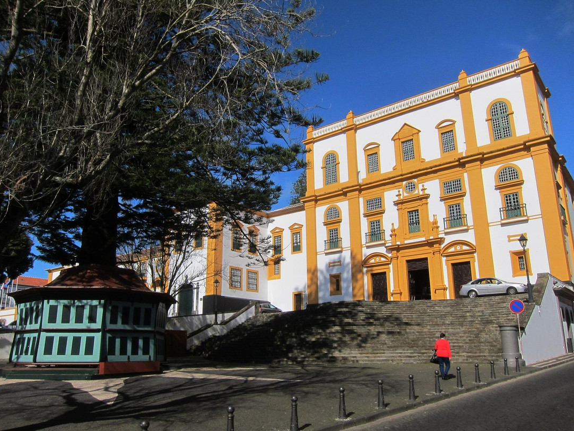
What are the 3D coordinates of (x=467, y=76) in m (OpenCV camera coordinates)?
(11.96, -9.22, 30.12)

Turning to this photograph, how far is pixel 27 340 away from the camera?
1327 cm

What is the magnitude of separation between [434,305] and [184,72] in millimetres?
18974

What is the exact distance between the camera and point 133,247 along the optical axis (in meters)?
21.4

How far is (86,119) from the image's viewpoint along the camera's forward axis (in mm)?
6975

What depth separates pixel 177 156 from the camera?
483 inches

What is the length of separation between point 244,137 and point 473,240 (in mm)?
21137

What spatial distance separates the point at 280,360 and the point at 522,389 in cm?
1034

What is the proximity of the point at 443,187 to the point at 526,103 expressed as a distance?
6844mm

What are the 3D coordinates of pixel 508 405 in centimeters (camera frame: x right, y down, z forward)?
(431, 368, 881)

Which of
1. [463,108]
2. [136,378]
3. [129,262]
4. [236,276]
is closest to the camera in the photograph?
[136,378]

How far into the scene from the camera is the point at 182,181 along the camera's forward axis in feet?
42.2

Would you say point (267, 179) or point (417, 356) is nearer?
point (267, 179)

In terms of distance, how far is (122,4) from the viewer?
26.6ft

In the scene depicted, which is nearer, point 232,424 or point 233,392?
point 232,424

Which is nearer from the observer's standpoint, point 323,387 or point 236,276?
point 323,387

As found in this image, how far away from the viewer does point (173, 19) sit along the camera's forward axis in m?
8.30

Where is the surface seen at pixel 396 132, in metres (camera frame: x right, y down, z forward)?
(7.88, -5.94, 32.54)

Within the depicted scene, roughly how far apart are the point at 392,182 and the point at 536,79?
10.8 meters

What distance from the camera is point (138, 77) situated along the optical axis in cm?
795

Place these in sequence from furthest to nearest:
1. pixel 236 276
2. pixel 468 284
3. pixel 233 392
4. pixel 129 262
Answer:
pixel 236 276
pixel 468 284
pixel 129 262
pixel 233 392

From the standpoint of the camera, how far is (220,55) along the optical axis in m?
9.09

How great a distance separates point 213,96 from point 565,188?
28.8 m
